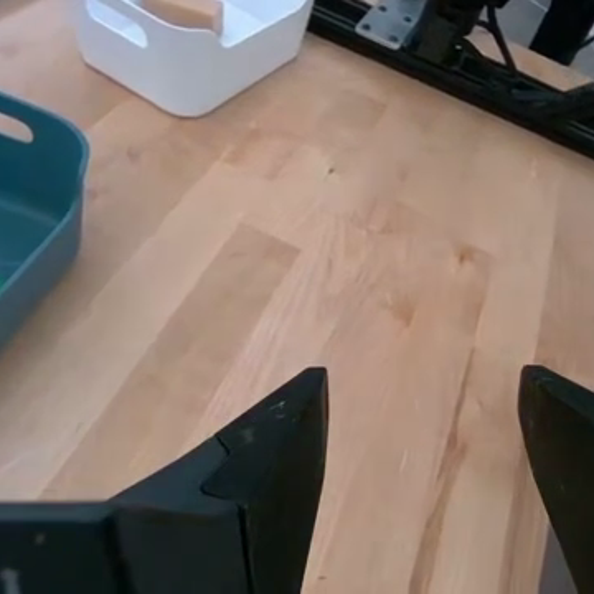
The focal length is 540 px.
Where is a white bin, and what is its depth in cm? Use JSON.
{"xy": [188, 66], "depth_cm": 39.3}
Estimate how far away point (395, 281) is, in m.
0.393
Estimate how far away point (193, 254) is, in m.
0.359
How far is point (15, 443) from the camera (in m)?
0.265
